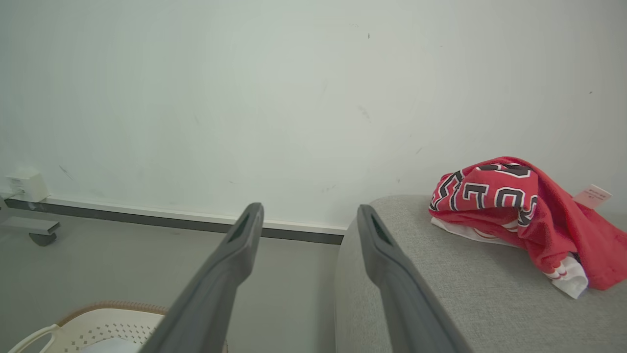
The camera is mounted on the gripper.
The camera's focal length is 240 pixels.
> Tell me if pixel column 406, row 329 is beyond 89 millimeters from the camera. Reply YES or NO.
NO.
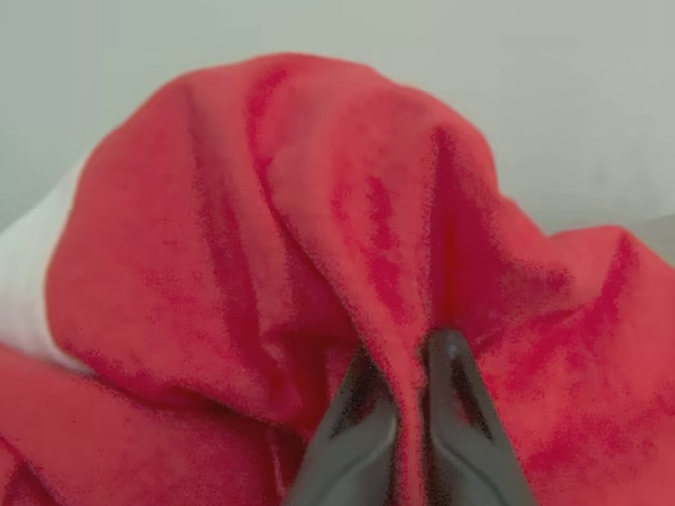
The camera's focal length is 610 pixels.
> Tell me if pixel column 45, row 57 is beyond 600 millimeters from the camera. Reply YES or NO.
NO.
